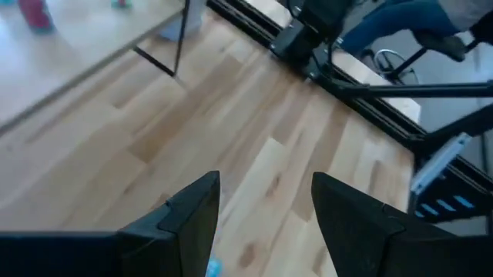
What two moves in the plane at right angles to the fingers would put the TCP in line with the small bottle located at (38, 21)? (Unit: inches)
8.3 left / 3.2 up
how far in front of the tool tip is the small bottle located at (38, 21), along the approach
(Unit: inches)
6.5
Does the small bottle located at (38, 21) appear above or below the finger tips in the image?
above
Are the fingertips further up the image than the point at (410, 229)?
yes
